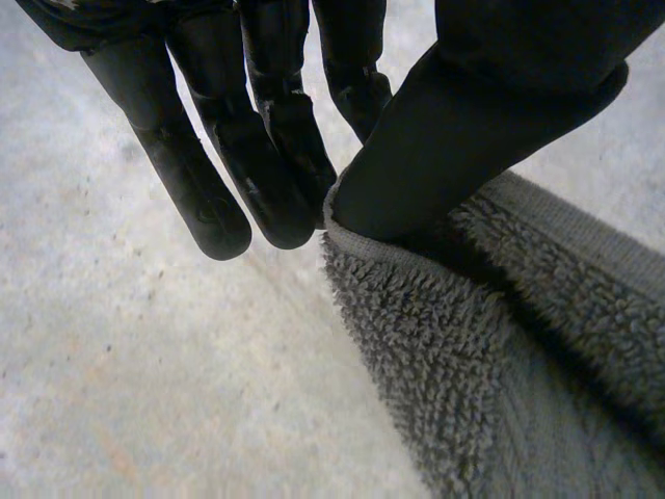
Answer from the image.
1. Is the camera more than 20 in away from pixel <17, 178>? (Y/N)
Y
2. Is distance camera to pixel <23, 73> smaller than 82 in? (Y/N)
Y
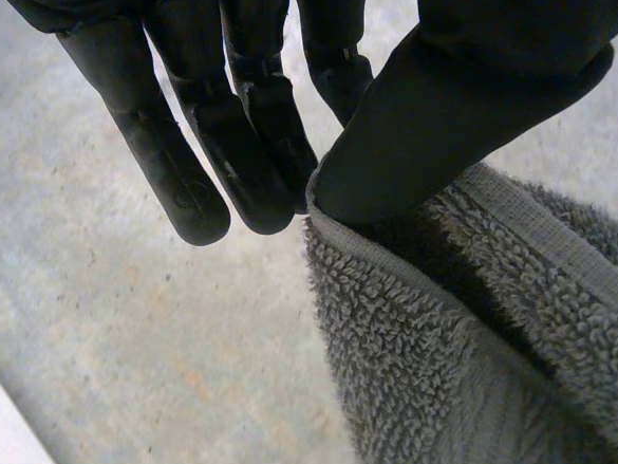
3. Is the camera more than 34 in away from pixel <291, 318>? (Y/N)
N
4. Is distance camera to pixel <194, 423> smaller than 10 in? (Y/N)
N
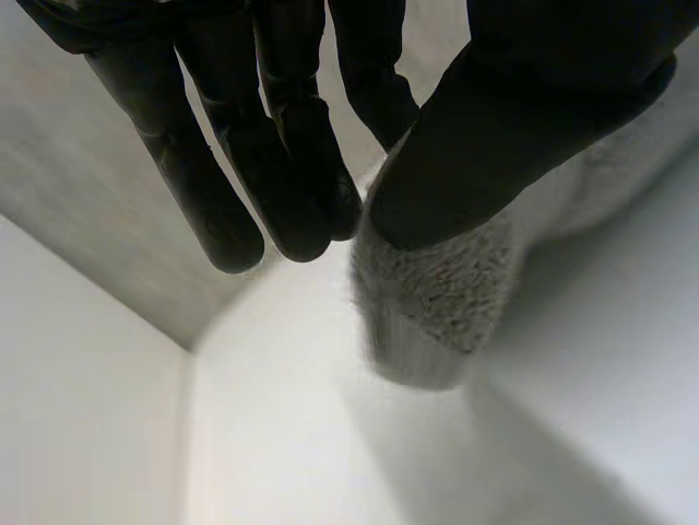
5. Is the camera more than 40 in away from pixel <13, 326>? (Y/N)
N
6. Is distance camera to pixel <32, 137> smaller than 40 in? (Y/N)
Y
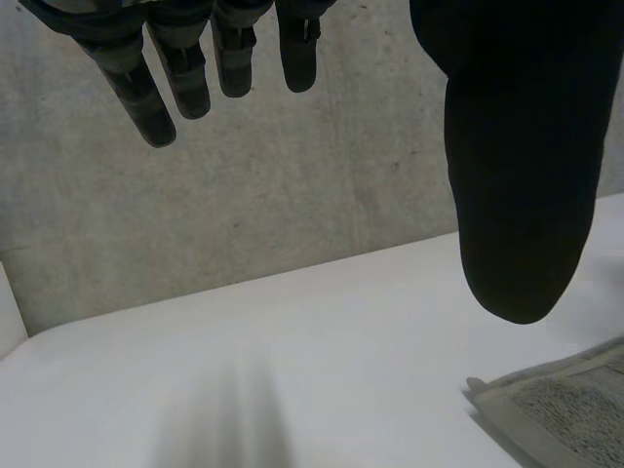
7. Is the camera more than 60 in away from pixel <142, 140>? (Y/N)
N
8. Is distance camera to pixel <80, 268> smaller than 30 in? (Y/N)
Y
